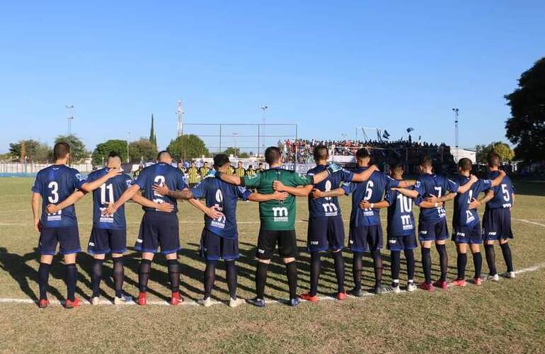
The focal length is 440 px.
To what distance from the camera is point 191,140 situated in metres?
31.8

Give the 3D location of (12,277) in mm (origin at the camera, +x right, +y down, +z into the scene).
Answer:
(-4629, 1782, 7820)

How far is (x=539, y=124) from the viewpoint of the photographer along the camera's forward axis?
4791 centimetres

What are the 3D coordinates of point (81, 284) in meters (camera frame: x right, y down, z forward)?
(-3.21, 1.81, 7.36)

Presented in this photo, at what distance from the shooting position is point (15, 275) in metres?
7.97

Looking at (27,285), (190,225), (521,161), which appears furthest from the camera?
(521,161)

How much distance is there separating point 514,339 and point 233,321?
3.30 meters

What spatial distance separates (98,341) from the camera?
498 centimetres

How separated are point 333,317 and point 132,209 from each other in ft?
49.6

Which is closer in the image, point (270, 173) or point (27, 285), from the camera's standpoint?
point (270, 173)

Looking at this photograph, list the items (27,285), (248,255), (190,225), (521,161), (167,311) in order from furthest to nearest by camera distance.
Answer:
1. (521,161)
2. (190,225)
3. (248,255)
4. (27,285)
5. (167,311)

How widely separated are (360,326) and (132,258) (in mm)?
5645

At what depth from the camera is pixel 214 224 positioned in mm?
6230

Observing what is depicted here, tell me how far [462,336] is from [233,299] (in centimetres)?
299

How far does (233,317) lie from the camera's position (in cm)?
577

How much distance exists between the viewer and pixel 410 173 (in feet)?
151

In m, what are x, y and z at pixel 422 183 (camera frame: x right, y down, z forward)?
(2.44, 0.11, 7.16)

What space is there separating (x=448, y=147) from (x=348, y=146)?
37.2 ft

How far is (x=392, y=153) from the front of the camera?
154ft

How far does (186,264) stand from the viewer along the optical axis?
8875mm

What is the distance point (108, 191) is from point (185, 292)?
1990 mm

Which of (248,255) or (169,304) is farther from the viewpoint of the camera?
(248,255)

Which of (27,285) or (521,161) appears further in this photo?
(521,161)
